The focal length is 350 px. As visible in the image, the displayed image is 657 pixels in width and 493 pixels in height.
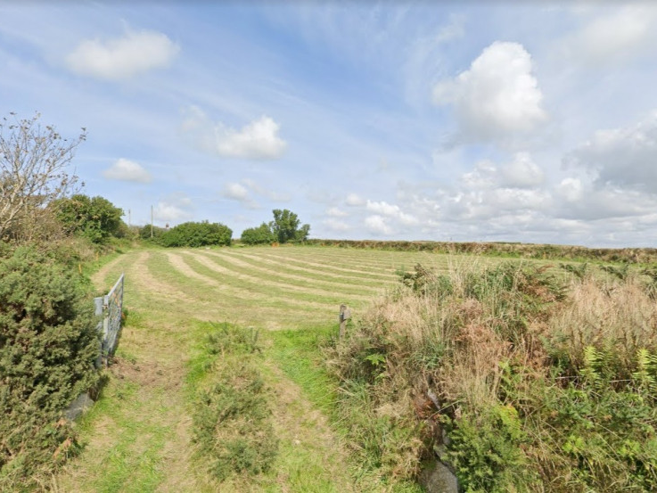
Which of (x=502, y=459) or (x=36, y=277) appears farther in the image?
(x=36, y=277)

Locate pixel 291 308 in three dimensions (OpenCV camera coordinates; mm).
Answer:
(-1040, 1812, 10337)

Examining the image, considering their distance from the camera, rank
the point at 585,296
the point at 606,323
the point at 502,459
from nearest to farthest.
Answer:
the point at 502,459
the point at 606,323
the point at 585,296

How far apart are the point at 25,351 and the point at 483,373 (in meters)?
5.74

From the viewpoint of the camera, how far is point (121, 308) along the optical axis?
9.00m

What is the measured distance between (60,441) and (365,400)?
13.8 ft

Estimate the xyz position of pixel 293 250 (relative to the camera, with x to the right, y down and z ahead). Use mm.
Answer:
(-3920, 466, 41034)

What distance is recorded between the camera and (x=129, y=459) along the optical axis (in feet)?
16.4

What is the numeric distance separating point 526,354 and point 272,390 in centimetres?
422

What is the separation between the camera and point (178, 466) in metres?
4.89

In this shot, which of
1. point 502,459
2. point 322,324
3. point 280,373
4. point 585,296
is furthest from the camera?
point 322,324

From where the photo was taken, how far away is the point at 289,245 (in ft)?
172

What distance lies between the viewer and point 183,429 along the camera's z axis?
221 inches

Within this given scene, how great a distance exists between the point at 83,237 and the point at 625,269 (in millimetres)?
27639

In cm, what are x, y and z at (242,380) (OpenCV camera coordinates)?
(-153, 243, 642)

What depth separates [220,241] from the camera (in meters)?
49.6

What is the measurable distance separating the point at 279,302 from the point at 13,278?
694 cm

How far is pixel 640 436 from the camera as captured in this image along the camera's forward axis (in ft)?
10.8

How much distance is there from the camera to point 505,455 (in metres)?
3.42

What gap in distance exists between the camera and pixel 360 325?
6.86 meters

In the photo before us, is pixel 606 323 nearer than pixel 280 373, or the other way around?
pixel 606 323

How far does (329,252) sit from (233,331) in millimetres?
28383

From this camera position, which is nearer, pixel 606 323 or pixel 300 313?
pixel 606 323
